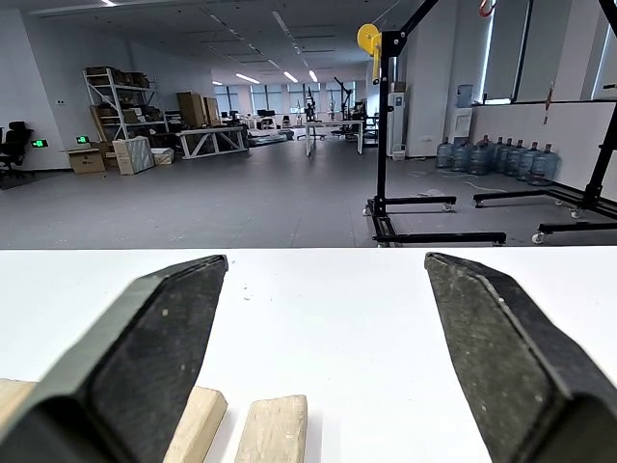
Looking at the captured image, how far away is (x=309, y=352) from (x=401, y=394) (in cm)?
8.1

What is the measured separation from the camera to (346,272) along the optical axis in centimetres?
37.7

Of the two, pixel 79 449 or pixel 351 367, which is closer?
pixel 79 449

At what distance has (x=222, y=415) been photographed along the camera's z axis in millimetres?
195

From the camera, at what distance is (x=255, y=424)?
175 mm

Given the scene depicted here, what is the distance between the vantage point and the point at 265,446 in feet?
0.537

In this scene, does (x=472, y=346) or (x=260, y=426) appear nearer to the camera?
(x=472, y=346)

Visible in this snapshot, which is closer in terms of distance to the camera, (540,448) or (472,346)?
(540,448)

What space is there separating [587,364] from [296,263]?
1.194 feet

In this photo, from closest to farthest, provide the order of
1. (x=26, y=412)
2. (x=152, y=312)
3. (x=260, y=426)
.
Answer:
1. (x=26, y=412)
2. (x=152, y=312)
3. (x=260, y=426)

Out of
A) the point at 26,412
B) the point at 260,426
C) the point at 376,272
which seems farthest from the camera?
the point at 376,272

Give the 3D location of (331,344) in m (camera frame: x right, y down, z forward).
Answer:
(0.014, 0.089, 0.263)

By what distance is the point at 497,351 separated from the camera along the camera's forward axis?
6.1 centimetres

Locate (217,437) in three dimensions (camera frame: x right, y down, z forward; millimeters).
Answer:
(-64, 126, 193)

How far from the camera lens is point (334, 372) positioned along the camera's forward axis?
23.5cm

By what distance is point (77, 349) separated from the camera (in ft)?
0.170

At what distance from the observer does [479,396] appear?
0.066 meters

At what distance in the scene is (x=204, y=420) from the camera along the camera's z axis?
179 millimetres

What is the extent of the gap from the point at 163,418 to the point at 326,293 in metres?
0.278

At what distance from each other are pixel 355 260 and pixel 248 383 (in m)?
0.222

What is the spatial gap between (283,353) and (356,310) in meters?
0.090

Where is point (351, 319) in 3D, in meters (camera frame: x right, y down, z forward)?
(0.036, 0.074, 0.293)

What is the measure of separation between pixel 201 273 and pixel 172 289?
0.042 ft
